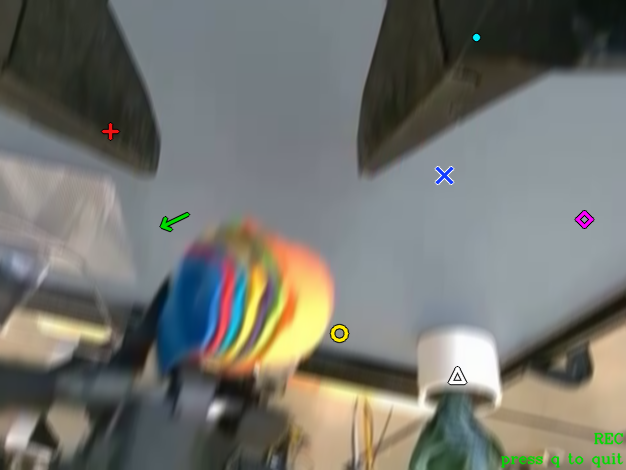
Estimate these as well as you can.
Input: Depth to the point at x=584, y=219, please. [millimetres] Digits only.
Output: 368
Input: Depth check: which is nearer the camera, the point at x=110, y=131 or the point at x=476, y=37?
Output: point at x=476, y=37
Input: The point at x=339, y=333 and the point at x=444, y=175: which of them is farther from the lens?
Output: point at x=339, y=333
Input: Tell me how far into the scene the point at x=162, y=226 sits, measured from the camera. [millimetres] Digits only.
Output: 447
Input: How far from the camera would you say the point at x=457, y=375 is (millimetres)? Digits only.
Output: 501
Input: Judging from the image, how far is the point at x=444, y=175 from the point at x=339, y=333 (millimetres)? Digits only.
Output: 304
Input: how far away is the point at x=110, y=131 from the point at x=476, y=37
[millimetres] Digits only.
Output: 67
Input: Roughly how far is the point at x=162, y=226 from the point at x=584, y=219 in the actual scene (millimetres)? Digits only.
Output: 402
